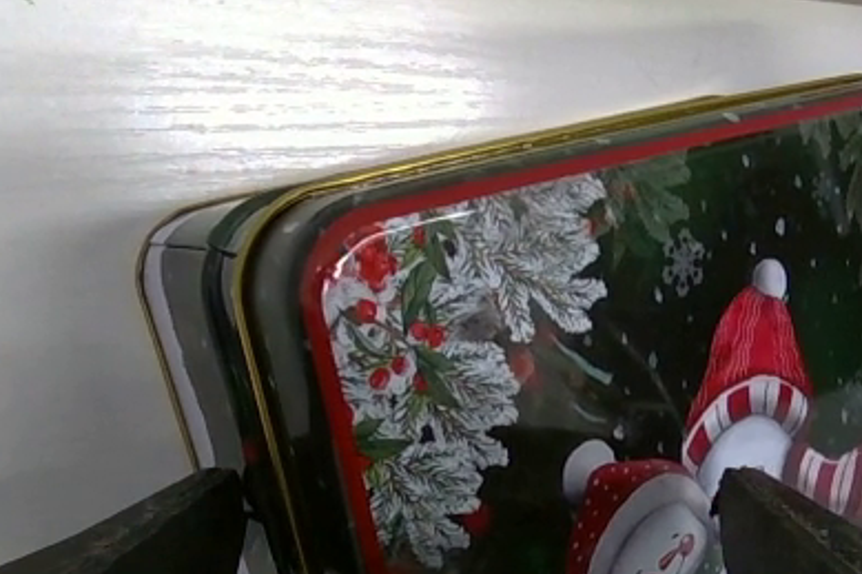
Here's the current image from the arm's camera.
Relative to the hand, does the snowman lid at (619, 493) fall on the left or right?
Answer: right
